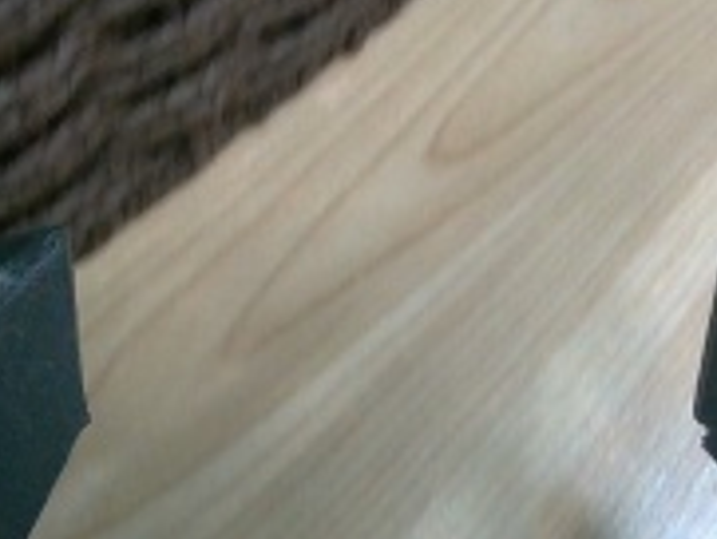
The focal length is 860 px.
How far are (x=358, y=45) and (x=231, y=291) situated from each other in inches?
2.28

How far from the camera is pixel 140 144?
127 mm

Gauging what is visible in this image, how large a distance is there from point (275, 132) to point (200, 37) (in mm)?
27

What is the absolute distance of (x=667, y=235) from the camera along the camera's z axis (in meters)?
0.143

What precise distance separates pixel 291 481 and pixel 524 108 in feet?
0.260

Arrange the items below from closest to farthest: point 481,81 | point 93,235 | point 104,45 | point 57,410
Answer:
point 57,410 < point 104,45 < point 93,235 < point 481,81

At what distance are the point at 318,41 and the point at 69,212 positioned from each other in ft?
0.172

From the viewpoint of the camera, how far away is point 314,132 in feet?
0.487

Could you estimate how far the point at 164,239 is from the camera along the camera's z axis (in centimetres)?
13.5

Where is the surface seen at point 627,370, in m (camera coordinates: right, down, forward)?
(0.040, 0.015, 0.130)

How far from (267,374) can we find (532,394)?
0.039 meters

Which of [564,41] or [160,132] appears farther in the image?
[564,41]

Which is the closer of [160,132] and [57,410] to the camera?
[57,410]

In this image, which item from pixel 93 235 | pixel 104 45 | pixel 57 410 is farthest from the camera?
pixel 93 235

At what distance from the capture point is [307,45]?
146 mm

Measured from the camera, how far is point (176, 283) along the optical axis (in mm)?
130

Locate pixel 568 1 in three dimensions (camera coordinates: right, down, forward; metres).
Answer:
(0.041, -0.053, 0.171)

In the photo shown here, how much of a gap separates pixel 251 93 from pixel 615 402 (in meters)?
0.075

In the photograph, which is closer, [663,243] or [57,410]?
[57,410]

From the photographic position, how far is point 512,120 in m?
0.154

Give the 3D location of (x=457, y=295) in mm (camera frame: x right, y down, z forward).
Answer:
(15, 4, 134)

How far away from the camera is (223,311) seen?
0.127 m

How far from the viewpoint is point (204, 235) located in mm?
135
